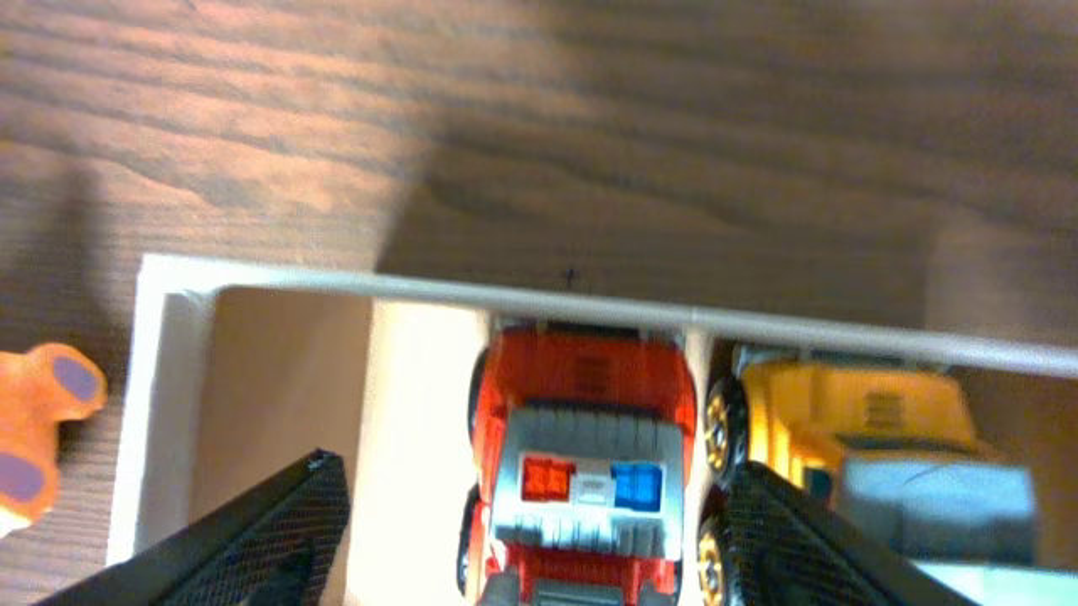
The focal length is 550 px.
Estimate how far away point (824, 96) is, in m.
0.177
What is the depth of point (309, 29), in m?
0.183
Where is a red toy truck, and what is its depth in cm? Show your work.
Pixel: (581, 406)
Opposite edges: (475, 461), (686, 477)
Apparent span = √((686 - 475)² + (477 - 461)²) = 212 px
Actual span ≈ 4.5 cm
Distance = focal length · actual span / apparent span = 550 · 4.5 / 212 = 11.7 cm
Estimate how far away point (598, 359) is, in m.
0.132
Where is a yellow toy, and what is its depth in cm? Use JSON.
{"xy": [51, 379], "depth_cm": 16.7}
